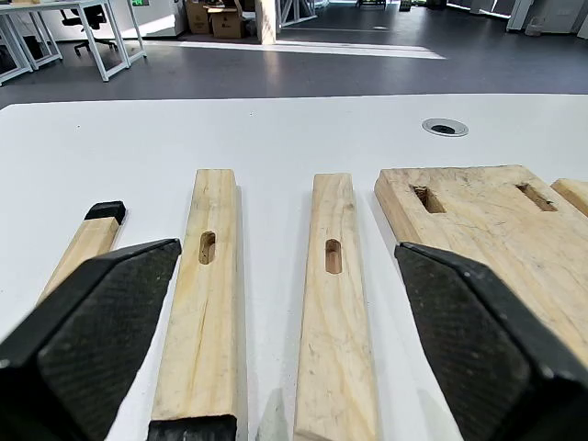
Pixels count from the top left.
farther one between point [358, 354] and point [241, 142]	point [241, 142]
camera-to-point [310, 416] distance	116 millimeters
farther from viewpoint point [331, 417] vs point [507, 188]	point [507, 188]
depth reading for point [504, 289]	60 millimeters
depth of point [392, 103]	446 millimeters
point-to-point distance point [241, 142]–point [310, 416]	313 millimeters
